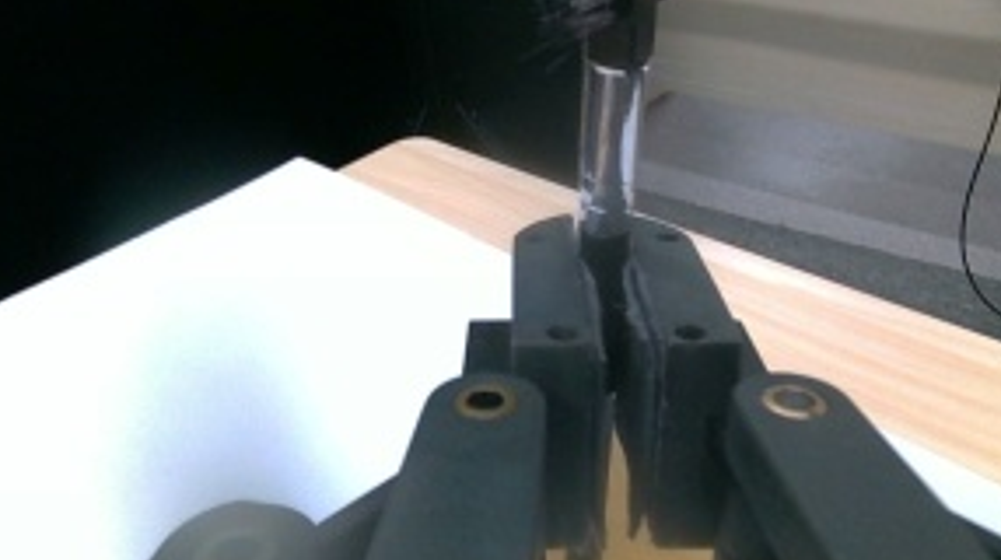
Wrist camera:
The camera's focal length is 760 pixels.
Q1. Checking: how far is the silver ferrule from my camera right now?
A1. 3.5 in

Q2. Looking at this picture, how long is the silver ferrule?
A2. 0.8 in

